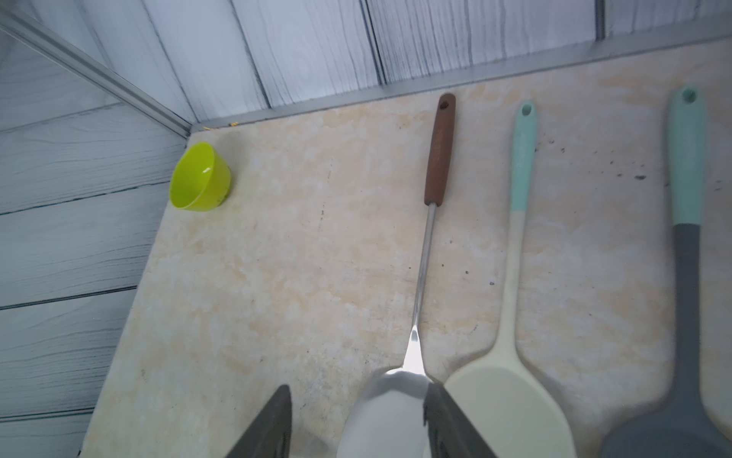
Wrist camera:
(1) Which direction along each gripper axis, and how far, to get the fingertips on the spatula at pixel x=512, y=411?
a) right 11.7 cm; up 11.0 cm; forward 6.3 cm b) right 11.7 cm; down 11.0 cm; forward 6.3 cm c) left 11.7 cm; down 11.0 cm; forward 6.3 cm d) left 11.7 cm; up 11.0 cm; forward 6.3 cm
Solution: b) right 11.7 cm; down 11.0 cm; forward 6.3 cm
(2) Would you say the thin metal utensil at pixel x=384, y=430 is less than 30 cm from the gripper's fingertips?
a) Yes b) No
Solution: a) Yes
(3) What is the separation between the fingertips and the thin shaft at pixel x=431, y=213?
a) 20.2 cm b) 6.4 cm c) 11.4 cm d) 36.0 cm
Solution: a) 20.2 cm
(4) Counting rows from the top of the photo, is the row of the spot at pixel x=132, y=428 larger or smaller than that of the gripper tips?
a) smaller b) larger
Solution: b) larger
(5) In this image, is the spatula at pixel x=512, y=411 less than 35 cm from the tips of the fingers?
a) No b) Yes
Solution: b) Yes
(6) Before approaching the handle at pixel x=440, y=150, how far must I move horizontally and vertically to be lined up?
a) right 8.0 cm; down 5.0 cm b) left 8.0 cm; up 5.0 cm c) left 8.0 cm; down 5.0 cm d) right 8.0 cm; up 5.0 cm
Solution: d) right 8.0 cm; up 5.0 cm
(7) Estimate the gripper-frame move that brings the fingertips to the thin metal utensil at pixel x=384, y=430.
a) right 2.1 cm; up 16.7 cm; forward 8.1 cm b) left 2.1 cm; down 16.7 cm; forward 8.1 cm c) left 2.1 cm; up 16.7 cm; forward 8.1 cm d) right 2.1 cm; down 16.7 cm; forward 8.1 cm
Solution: d) right 2.1 cm; down 16.7 cm; forward 8.1 cm
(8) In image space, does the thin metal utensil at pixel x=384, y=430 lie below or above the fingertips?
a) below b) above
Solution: a) below
